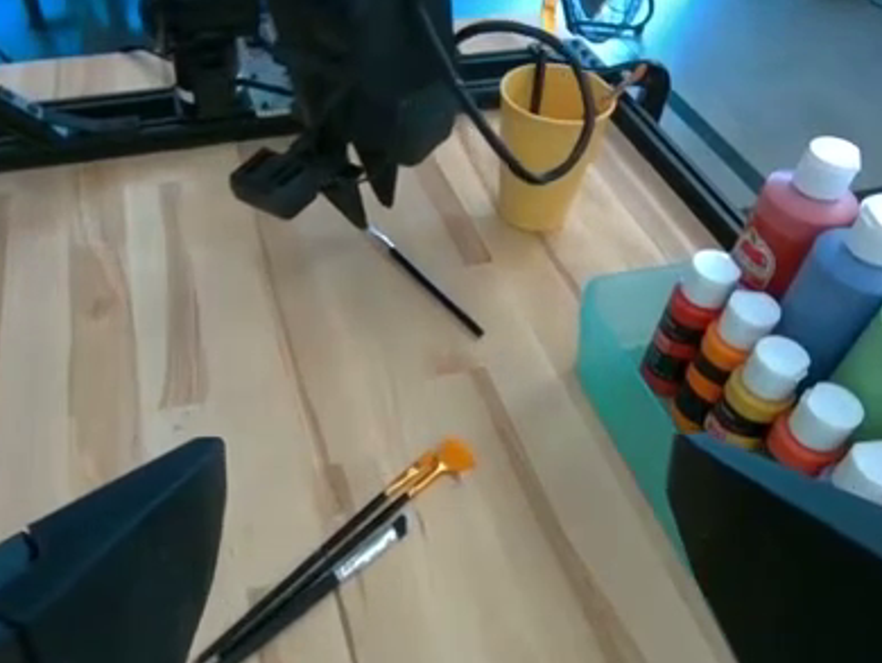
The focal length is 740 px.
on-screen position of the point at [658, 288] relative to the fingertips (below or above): above
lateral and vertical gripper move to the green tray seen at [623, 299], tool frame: right by 133 mm and down by 81 mm
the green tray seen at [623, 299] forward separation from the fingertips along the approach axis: 353 mm
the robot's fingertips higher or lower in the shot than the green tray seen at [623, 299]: lower
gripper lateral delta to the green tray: right by 133 mm
